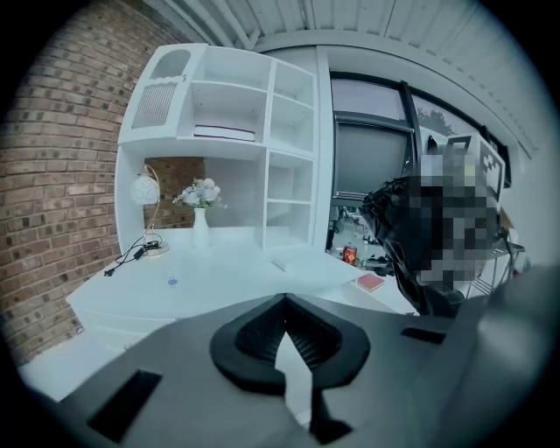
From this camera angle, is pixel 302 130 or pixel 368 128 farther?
pixel 368 128

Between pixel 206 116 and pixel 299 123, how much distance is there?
1.954 ft

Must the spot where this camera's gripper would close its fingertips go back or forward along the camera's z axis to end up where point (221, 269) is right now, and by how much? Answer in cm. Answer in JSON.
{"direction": "forward", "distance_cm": 32.0}

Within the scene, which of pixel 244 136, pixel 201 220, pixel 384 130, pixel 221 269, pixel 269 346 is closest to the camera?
pixel 269 346

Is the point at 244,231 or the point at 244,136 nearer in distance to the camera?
the point at 244,136

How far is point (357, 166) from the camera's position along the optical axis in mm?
1104

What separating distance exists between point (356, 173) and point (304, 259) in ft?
3.440

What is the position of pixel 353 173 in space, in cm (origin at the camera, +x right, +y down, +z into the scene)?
(67.2, -50.6, 112.4)

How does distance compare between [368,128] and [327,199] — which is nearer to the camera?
[327,199]

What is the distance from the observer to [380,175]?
107.7 cm

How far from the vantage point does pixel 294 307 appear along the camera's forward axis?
93 mm

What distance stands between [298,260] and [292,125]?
0.896m

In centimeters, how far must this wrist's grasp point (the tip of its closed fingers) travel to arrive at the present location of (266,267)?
38.9

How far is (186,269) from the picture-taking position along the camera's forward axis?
398 mm

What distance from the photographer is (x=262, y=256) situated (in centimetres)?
57.6

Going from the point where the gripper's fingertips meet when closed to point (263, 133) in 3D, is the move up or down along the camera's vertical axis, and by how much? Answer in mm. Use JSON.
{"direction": "up", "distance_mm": 495}

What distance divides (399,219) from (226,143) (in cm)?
64.8

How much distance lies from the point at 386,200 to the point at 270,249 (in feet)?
1.947

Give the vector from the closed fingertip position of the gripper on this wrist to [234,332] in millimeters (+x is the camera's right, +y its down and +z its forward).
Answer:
(-33, 1, -55)

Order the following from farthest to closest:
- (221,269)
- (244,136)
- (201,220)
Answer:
(201,220) → (244,136) → (221,269)

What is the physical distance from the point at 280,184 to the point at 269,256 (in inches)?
21.07

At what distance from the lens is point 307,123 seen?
2.236 feet

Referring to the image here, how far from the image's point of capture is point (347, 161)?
3.643 ft

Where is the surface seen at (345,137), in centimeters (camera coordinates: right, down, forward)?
(60.6, -86.0, 106.6)

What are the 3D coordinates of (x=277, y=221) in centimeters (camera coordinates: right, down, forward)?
(-3.5, -3.7, 100.6)

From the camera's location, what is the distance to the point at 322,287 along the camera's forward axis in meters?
0.373

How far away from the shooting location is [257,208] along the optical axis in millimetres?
721
